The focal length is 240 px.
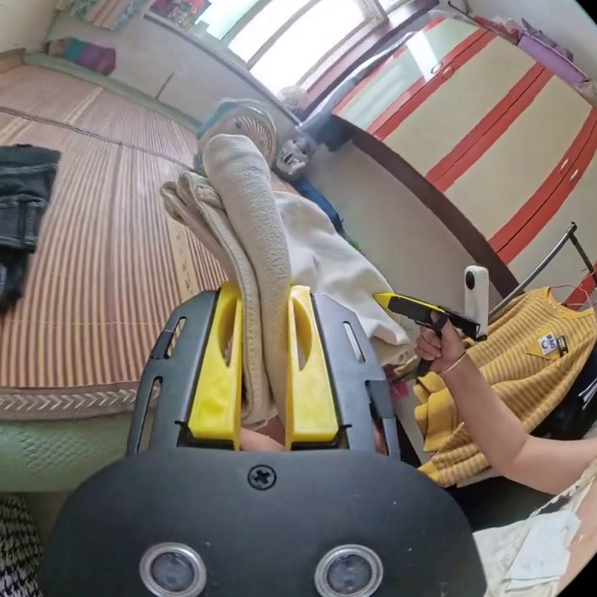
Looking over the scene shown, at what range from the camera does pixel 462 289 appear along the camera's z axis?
61.34 inches

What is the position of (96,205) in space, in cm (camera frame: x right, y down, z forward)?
(-37.7, -17.9, 32.9)

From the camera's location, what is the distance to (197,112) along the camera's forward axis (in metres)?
1.365

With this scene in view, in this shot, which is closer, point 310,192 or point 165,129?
point 165,129

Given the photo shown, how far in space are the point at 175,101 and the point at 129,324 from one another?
182.6 centimetres

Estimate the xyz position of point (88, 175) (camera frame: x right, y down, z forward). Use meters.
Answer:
(-0.449, -0.273, 0.350)

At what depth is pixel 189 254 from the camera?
46.6 centimetres

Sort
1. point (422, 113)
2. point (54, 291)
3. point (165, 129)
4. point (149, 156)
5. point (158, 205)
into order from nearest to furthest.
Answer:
point (54, 291) < point (158, 205) < point (149, 156) < point (165, 129) < point (422, 113)

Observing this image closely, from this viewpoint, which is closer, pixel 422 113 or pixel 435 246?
pixel 422 113

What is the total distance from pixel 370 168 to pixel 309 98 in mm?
880

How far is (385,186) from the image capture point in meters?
1.892

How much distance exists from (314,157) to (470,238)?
5.367 feet

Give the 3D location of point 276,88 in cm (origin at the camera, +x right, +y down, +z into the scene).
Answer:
(-13.7, -187.7, 164.5)

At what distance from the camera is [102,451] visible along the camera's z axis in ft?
0.595

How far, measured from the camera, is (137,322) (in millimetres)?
291

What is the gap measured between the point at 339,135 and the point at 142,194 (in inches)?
80.69

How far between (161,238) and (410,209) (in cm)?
190.8

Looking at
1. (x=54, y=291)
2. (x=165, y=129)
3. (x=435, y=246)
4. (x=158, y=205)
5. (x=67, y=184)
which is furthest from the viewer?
(x=435, y=246)

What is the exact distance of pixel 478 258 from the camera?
1391 millimetres

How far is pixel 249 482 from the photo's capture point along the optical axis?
4.5 centimetres

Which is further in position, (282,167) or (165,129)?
(282,167)

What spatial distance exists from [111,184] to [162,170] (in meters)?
0.234

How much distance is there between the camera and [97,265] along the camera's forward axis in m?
0.279
